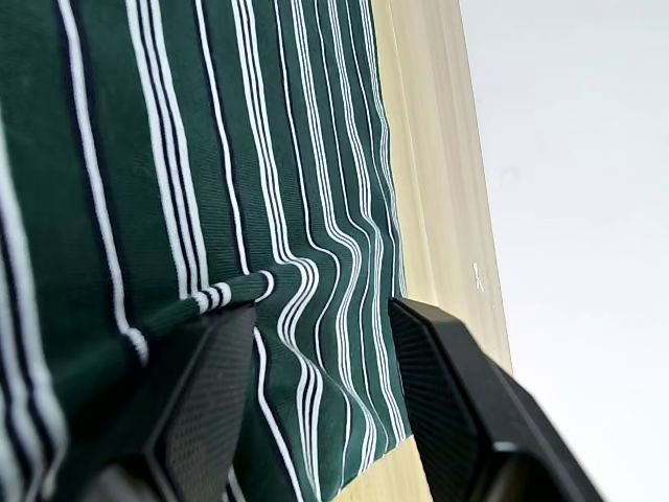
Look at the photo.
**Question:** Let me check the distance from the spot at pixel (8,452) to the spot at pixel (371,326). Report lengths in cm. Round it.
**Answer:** Approximately 14 cm.

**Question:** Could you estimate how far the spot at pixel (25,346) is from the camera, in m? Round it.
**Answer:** I'd say 0.06 m.

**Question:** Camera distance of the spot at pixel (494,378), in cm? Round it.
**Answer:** Depth: 6 cm.

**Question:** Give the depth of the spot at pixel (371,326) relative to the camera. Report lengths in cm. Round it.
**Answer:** 17 cm, roughly.

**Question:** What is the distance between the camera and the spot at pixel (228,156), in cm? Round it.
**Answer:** 11 cm, roughly.

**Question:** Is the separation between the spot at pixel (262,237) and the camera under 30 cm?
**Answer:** yes

